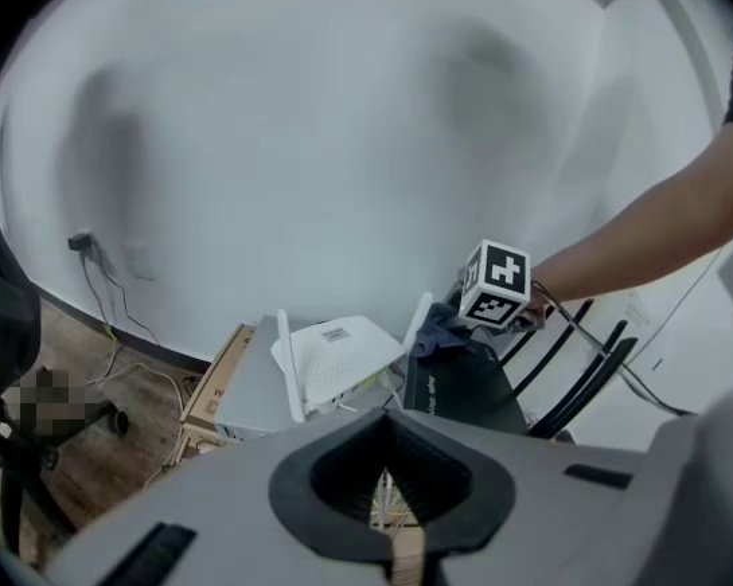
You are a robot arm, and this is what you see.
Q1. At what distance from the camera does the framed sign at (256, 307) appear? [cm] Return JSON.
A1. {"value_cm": null}

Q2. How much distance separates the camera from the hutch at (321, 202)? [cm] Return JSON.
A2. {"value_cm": null}

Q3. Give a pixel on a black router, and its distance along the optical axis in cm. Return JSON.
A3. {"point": [461, 387], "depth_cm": 24.8}

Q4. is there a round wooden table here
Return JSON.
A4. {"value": false}

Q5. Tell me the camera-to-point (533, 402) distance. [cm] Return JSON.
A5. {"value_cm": 51.6}

